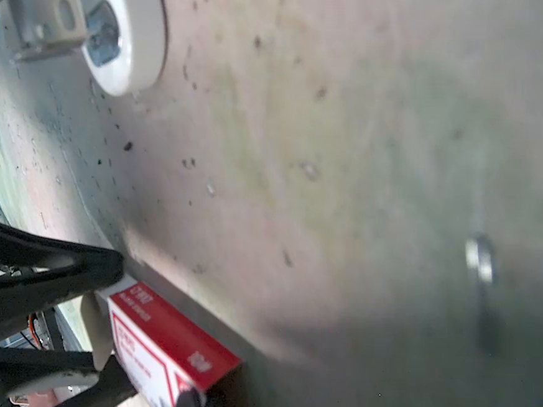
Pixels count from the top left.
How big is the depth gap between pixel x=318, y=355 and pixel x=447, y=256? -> about 0.024 metres
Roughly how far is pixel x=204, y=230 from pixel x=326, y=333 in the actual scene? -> about 0.032 metres
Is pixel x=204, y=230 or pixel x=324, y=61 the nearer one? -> pixel x=324, y=61
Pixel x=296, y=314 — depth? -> about 0.073 metres
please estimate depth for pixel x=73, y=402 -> about 0.130 metres
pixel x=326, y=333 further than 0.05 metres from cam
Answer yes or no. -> yes
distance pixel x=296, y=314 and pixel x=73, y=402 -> about 0.098 metres
